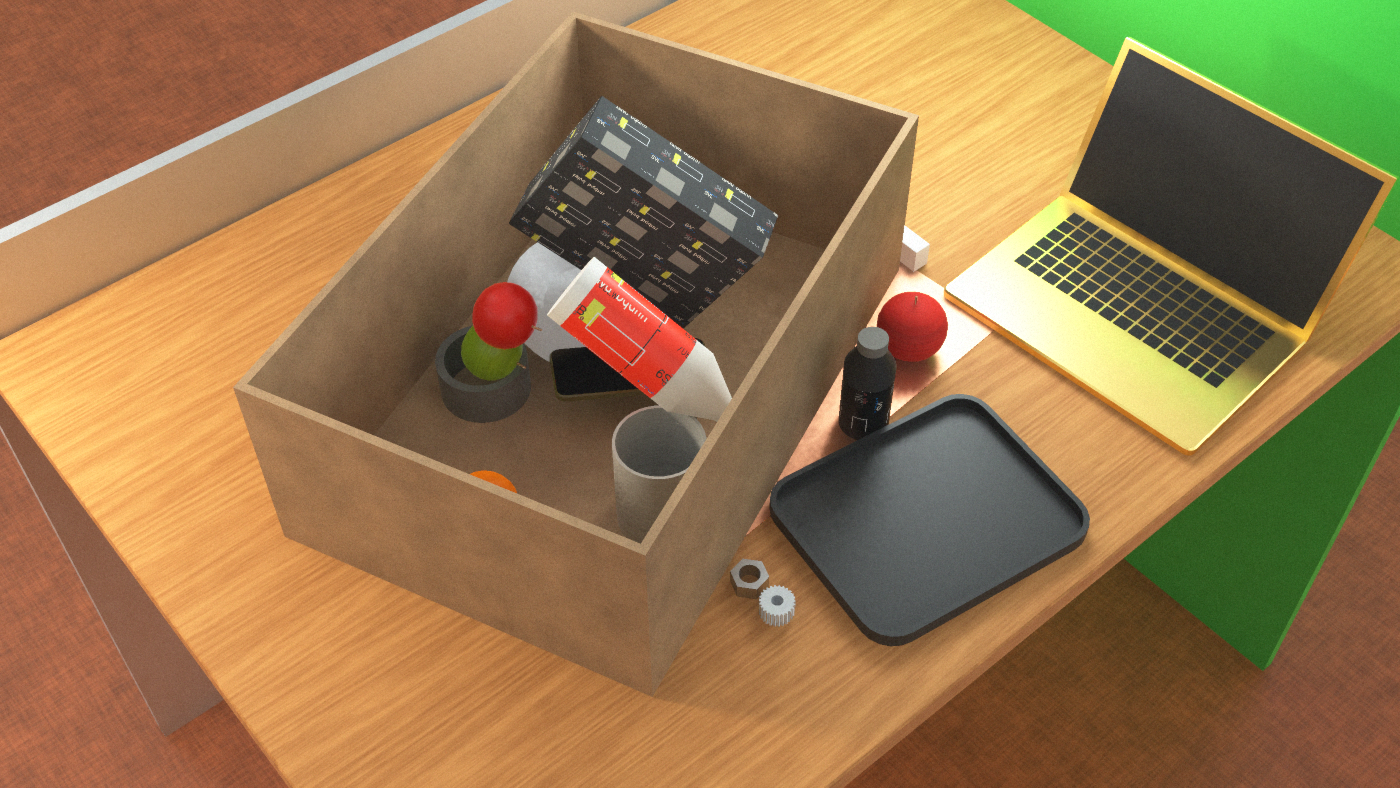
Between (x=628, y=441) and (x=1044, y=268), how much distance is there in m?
0.55

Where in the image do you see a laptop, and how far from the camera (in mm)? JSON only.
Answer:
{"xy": [1179, 250], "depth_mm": 1744}

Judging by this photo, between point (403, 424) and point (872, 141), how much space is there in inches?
22.21

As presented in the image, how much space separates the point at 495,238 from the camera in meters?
1.71

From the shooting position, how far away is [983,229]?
1808mm

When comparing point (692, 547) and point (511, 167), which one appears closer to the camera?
point (692, 547)

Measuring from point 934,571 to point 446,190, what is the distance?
1.989 ft

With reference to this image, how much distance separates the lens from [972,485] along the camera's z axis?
1563 millimetres

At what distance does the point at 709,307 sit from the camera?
67.81 inches

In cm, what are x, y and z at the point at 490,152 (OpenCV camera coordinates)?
(-21.6, -24.9, 163.0)

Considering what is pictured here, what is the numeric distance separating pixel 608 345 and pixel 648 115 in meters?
0.43

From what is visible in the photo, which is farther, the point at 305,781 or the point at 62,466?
the point at 62,466

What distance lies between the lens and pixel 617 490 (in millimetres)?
1483

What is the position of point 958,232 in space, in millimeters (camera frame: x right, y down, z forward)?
(295, -184, 1805)

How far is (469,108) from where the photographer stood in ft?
6.40

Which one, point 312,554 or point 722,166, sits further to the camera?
point 722,166

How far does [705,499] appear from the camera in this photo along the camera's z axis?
1.35 meters

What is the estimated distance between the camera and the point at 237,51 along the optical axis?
11.088ft
